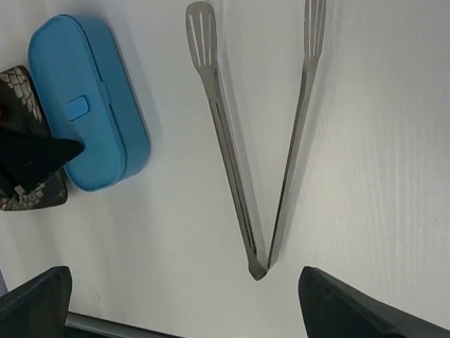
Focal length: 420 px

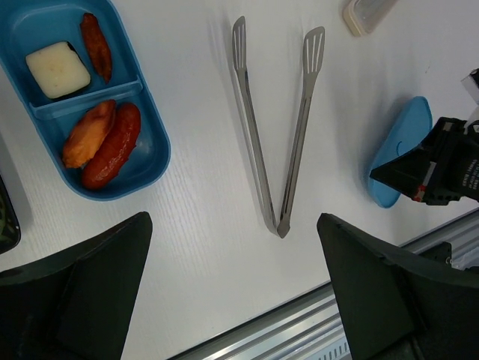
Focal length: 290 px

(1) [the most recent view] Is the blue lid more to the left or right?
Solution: right
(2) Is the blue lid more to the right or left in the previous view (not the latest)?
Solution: left
